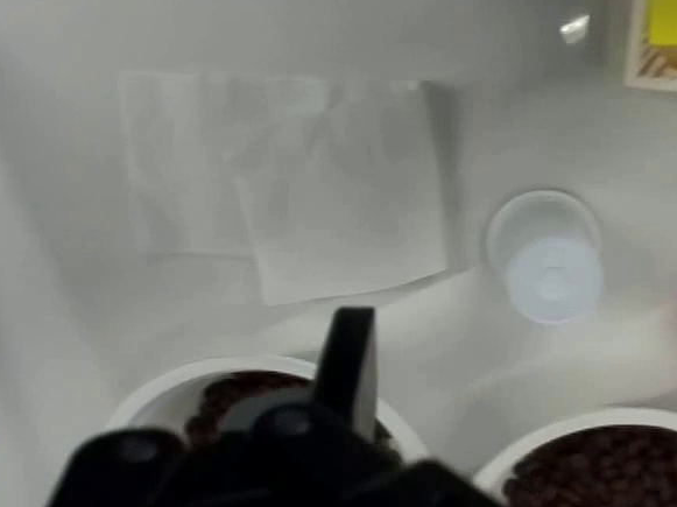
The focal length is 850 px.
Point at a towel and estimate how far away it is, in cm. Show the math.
Location: (344, 192)
Edges: (136, 190), (442, 185)
Apparent size = sqrt((442 - 136)^2 + (190 - 185)^2) = 306 px
True size ≈ 13.7 cm
Depth = focal length * true size / apparent size = 850 * 13.7 / 306 = 38.1 cm
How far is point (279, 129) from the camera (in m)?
0.370
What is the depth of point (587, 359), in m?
0.396
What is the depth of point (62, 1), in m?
0.358
